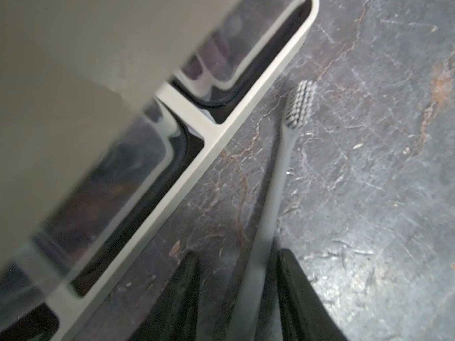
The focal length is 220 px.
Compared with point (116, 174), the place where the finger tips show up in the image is lower.
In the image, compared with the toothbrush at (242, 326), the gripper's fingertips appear higher.
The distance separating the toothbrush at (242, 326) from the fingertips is 0.9 in.
